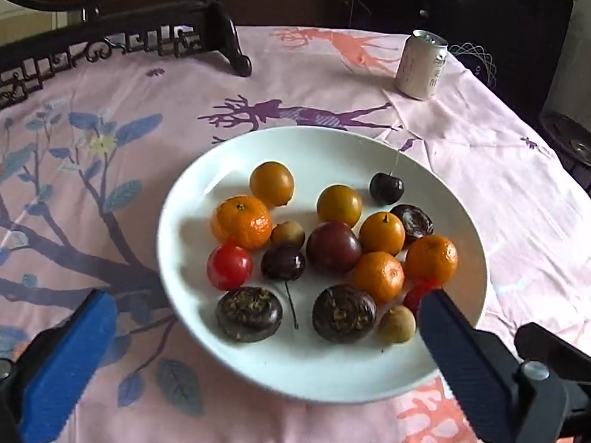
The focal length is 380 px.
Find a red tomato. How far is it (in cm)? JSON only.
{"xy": [230, 264], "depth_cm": 24.1}
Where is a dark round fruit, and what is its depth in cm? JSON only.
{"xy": [345, 313], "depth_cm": 22.4}
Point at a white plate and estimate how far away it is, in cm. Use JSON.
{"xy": [294, 362], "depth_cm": 21.9}
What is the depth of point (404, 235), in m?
0.268
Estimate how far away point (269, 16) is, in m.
1.111
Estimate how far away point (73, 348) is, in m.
0.083
